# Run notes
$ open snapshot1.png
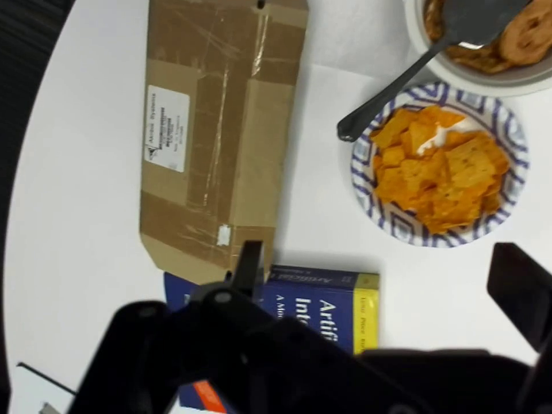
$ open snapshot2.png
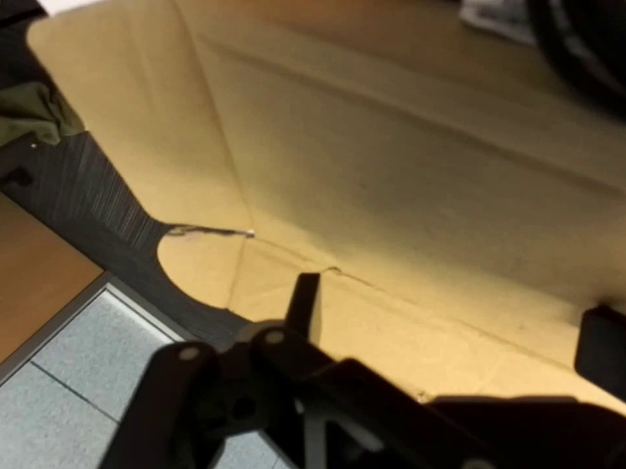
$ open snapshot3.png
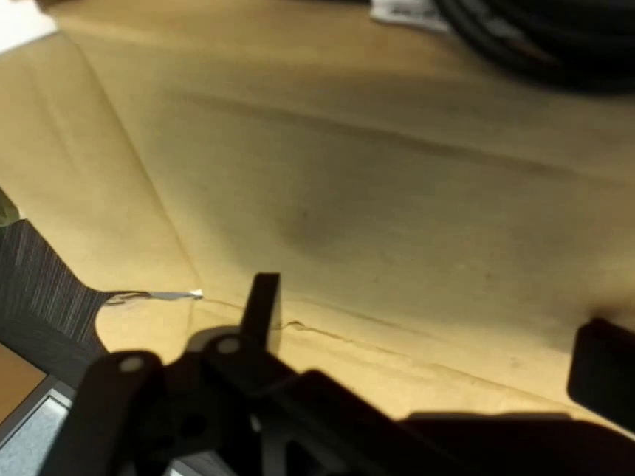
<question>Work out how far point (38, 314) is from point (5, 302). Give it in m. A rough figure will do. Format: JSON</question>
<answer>{"answer_m": 0.13}</answer>
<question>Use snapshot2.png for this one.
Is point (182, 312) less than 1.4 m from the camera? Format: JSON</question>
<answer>{"answer": false}</answer>
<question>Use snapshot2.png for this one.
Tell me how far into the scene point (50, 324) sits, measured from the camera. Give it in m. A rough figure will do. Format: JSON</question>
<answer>{"answer_m": 1.95}</answer>
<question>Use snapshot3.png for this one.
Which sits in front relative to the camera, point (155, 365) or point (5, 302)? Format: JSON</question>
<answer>{"answer": "point (155, 365)"}</answer>
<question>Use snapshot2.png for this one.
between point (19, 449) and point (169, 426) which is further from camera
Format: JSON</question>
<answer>{"answer": "point (19, 449)"}</answer>
